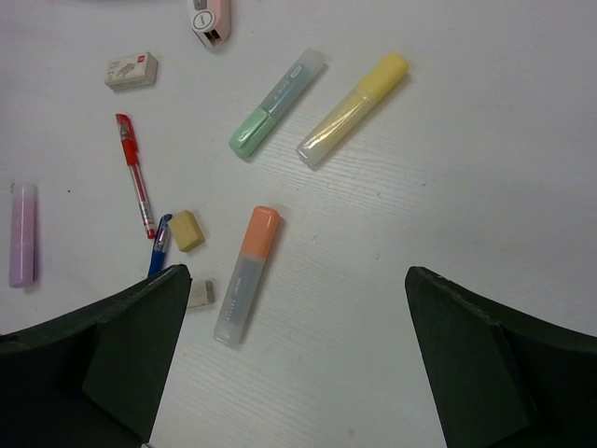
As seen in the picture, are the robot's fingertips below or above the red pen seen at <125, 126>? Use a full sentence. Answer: In the picture, the robot's fingertips are below the red pen seen at <125, 126>.
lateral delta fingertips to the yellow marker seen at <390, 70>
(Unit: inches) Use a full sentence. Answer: The off-center distance of the yellow marker seen at <390, 70> from the gripper centerline is 3.0 in to the right.
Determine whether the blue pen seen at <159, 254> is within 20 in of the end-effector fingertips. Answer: Yes
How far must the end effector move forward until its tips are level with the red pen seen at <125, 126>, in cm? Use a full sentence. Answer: The fingertips would draw even with the red pen seen at <125, 126> after a forward move of 24.7 cm.
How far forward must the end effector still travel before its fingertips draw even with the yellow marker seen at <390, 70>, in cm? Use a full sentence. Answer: Along where the gripper points, the separation between its tips and the yellow marker seen at <390, 70> is 21.0 cm.
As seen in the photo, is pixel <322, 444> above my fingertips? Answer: No.
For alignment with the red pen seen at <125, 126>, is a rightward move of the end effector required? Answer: No
